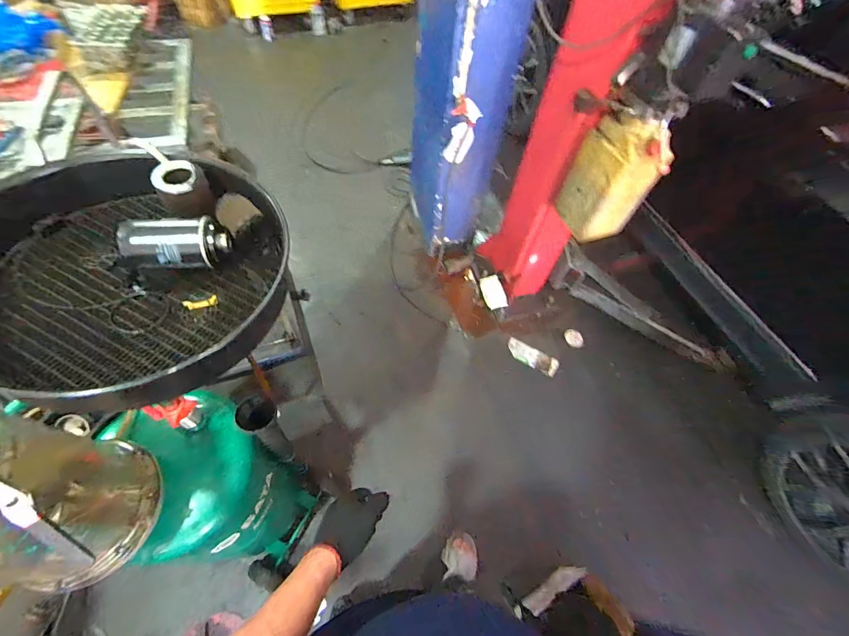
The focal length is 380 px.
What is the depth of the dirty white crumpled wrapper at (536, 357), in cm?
185.2
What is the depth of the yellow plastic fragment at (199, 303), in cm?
56.4
